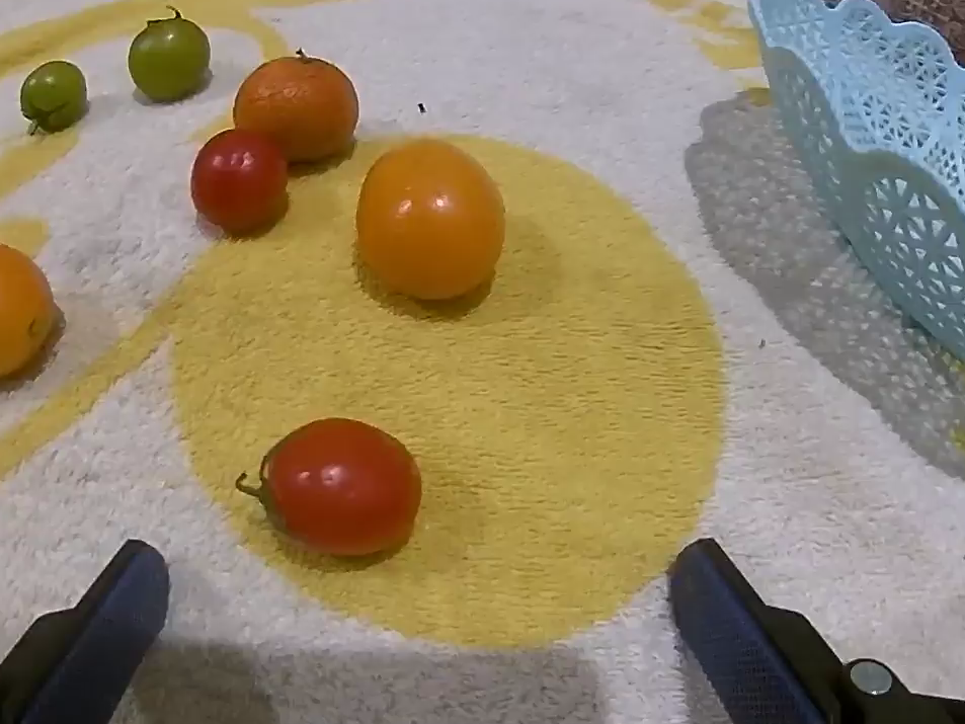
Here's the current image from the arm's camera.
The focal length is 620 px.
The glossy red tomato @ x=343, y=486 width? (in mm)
28 mm

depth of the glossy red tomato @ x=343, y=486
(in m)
0.100 m

